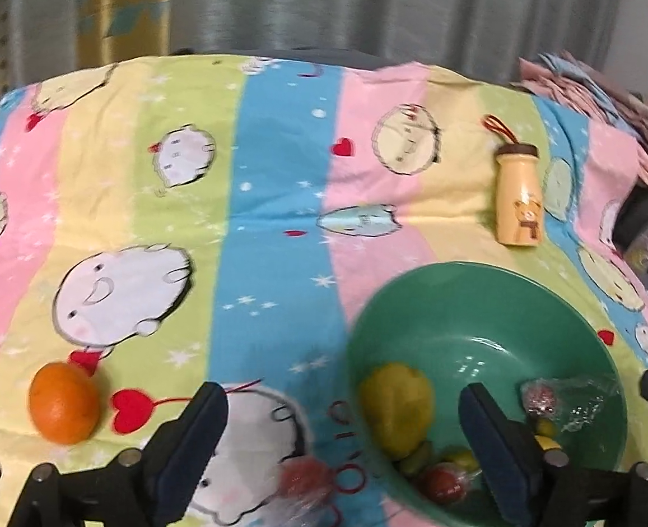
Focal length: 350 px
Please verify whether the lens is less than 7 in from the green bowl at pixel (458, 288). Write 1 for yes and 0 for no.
0
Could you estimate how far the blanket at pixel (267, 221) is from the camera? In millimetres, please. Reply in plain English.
In camera coordinates, the blanket at pixel (267, 221) has a depth of 434 mm.
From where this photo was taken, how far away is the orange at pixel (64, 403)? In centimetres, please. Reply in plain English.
Looking through the camera, the orange at pixel (64, 403) is about 17.5 cm away.
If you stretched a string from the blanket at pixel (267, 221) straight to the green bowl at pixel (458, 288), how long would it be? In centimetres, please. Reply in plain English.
In the real scene, the blanket at pixel (267, 221) and the green bowl at pixel (458, 288) are separated by 25.9 cm, point to point.
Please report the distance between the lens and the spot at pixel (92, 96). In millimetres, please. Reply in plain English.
In this image, the depth of the spot at pixel (92, 96) is roughly 341 mm.
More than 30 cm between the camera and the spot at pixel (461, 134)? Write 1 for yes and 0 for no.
1
